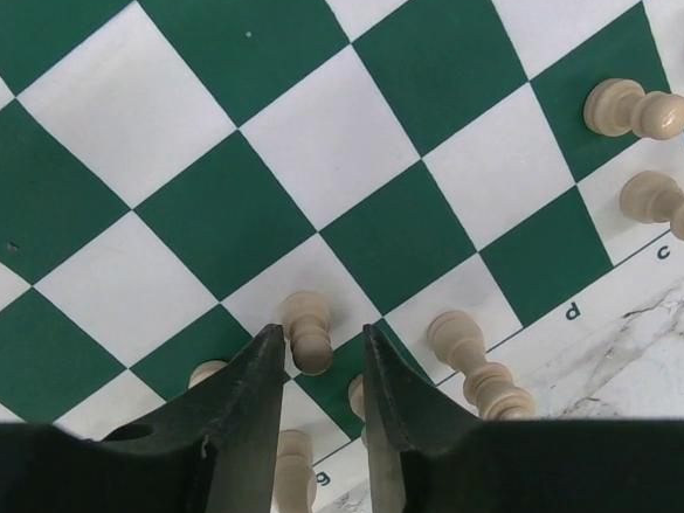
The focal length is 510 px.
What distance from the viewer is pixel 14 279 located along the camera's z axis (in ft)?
0.46

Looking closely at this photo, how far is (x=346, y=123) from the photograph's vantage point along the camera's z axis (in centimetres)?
14.0

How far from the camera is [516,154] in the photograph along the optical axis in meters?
0.15

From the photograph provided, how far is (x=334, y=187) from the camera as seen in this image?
0.479ft

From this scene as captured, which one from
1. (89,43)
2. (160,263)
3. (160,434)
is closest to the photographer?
(160,434)

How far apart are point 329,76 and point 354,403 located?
0.10 metres

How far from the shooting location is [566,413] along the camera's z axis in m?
0.20

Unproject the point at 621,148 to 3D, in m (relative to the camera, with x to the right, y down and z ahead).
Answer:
(0.087, -0.033, 0.156)

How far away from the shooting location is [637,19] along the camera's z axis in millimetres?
141

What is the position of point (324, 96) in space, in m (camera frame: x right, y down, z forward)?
(-0.005, -0.043, 0.136)

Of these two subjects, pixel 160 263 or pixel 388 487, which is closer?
pixel 388 487

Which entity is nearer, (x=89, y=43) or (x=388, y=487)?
(x=388, y=487)

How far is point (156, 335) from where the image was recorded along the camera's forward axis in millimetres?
155

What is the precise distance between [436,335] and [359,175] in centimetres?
6.0

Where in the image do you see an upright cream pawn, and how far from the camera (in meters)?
(309, 328), 0.148 meters

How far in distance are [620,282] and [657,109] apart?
7.0cm

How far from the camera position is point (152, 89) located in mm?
129

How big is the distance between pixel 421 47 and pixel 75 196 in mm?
100
